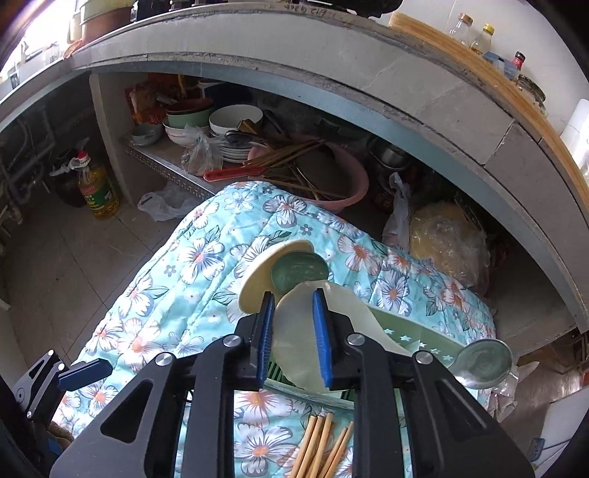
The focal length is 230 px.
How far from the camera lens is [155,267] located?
26.0 centimetres

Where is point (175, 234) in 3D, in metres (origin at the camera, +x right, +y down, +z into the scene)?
(-0.170, -0.013, 0.300)

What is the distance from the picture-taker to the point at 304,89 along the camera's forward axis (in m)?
0.21

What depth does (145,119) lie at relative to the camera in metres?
0.59

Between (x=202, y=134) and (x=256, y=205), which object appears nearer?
(x=256, y=205)

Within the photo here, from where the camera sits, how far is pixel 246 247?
0.29m

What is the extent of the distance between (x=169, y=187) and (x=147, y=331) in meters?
0.88

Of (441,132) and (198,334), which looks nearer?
(441,132)

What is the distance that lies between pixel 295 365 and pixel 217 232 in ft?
0.77

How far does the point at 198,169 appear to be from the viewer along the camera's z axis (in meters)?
0.53

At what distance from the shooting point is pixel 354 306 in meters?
0.13

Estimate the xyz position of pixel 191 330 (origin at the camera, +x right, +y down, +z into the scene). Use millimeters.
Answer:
(-112, 97, 222)

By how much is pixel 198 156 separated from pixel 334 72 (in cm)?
46.3

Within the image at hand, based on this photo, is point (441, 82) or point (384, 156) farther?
point (384, 156)

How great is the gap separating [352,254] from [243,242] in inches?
5.87

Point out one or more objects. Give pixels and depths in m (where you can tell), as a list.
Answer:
- pink basin (331, 176): 0.499 m
- cream plastic spoon (298, 331): 0.113 m
- oil bottle (97, 191)

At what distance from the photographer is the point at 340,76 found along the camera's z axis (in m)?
0.15

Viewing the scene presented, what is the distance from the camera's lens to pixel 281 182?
17.38 inches
